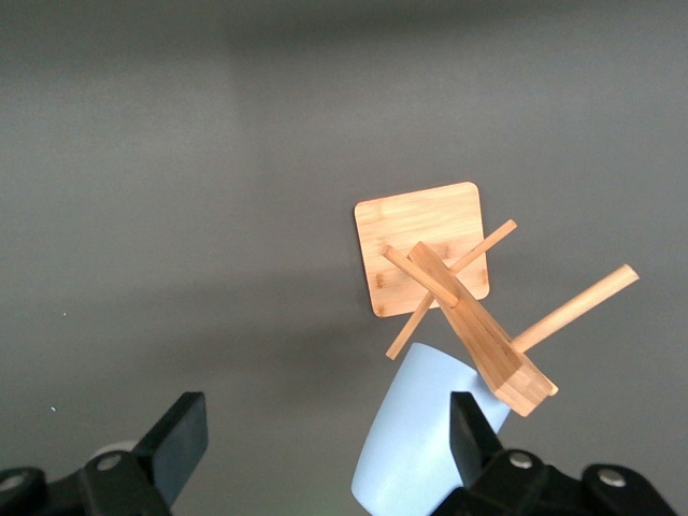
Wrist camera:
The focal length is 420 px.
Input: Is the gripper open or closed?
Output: The gripper is open, with its two fingers spread well apart.
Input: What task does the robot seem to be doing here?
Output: Hanging a cup on a rack
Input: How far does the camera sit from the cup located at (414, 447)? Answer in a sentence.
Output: The range from the camera to the cup located at (414, 447) is 0.252 meters.
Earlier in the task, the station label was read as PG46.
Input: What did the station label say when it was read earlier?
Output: It said PG46
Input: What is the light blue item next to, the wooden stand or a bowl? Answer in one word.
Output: Stand
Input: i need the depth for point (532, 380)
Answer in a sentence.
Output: The depth at point (532, 380) is 0.228 meters.
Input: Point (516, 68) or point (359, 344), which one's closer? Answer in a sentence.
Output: Between point (359, 344) and point (516, 68), the one more in the foreground is point (516, 68).
